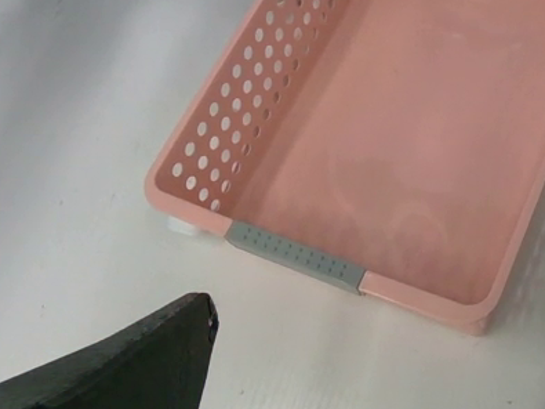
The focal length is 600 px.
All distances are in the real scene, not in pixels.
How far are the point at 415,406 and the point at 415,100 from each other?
0.694 feet

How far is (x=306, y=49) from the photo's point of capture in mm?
445

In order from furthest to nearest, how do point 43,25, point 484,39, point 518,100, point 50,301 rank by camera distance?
point 43,25
point 50,301
point 484,39
point 518,100

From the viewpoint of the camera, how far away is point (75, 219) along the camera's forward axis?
475 mm

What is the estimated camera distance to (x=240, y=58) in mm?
387

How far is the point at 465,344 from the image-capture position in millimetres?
332

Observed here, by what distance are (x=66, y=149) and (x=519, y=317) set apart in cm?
36.8

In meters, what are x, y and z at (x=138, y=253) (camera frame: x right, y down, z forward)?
(-0.091, 0.035, 0.441)

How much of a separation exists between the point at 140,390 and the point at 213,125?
28.4 centimetres

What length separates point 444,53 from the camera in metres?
0.427

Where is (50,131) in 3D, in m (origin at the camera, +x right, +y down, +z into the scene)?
(-0.175, -0.058, 0.525)

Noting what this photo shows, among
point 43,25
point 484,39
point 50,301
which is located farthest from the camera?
point 43,25

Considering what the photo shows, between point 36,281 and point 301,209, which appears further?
point 36,281

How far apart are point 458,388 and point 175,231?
0.734 ft

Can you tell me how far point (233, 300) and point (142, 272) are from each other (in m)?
0.073

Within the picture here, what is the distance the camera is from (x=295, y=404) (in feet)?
1.162

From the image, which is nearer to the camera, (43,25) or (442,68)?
(442,68)

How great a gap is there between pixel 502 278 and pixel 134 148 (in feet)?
1.035

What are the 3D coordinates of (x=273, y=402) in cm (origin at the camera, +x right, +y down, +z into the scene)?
(0.2, 11.9, 35.9)

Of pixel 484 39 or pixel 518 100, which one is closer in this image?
pixel 518 100

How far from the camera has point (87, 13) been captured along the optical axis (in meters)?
0.578

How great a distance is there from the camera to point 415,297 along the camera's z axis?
0.273 metres

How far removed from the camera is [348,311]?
0.368m
